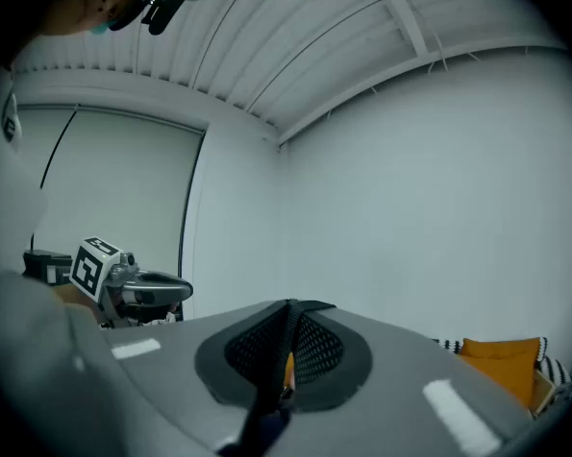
From the camera's viewpoint, the closer of point [364, 108] and point [268, 123] is point [364, 108].
From the camera's viewpoint, the closer of point [289, 236] and point [373, 237] is point [373, 237].
From the camera's viewpoint, the closer of point [360, 109] and point [310, 138] is point [360, 109].
The distance between the lens and point [232, 121] is 1.66 m.
The distance separating point [364, 108] and point [232, 121] is roughly 1.67 m.
In the real scene, point [373, 237] and point [310, 138] are separated by 1.59 m, point to point.
